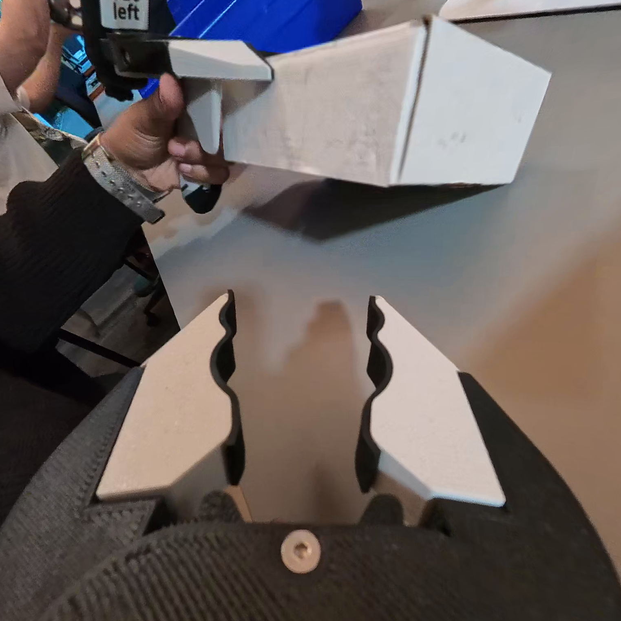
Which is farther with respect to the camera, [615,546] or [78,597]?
[615,546]

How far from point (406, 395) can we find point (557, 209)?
0.158 m

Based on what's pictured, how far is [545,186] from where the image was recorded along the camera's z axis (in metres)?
0.186

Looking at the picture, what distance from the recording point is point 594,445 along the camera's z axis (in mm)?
120

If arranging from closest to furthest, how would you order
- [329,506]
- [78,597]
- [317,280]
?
[78,597] < [329,506] < [317,280]

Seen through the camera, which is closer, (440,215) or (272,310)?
(440,215)

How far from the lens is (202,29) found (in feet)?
1.719

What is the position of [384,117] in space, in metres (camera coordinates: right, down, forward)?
(0.029, -0.075, 0.132)

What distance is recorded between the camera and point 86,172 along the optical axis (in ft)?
0.940

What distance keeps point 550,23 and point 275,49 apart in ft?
0.961

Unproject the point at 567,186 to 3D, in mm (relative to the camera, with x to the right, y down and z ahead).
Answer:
(135, -65, 180)

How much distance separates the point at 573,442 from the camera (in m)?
0.123

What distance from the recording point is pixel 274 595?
4.3cm

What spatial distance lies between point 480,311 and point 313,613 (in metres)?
0.155

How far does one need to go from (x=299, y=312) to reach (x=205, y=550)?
0.180 m

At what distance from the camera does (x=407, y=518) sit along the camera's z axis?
0.067m

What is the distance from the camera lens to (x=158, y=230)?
41.2 cm

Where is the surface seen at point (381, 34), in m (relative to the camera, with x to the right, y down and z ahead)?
(0.026, -0.102, 0.127)

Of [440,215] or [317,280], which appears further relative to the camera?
[317,280]

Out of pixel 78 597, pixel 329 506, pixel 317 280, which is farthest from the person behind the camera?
pixel 317 280

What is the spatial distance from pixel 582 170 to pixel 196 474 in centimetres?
23.0

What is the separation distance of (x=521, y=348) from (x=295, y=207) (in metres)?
0.210

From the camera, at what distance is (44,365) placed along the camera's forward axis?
34.8cm
